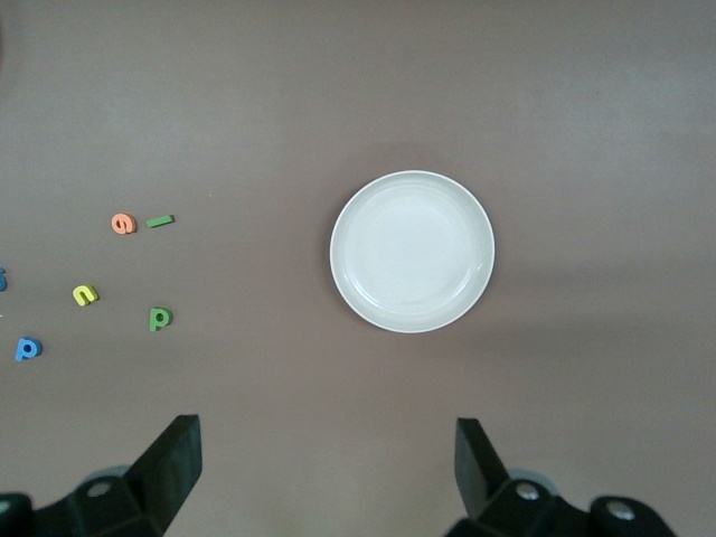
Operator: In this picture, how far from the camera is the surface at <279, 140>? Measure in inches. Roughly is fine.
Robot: Somewhere near 21 inches.
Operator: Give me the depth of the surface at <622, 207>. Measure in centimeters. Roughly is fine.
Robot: About 53 centimeters.
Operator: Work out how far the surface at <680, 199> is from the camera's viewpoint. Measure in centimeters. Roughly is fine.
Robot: Estimated at 53 centimeters.
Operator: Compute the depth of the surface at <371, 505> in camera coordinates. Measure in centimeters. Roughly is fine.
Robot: Somewhere near 62 centimeters.
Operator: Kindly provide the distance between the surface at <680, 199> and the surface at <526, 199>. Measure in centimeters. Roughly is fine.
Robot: 19 centimeters or so.
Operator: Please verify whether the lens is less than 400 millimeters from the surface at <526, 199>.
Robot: no
